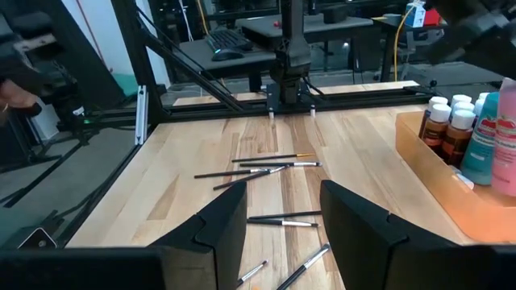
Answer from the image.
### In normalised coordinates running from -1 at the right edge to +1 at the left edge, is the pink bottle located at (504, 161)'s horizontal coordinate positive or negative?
negative

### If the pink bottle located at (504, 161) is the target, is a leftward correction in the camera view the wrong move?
yes

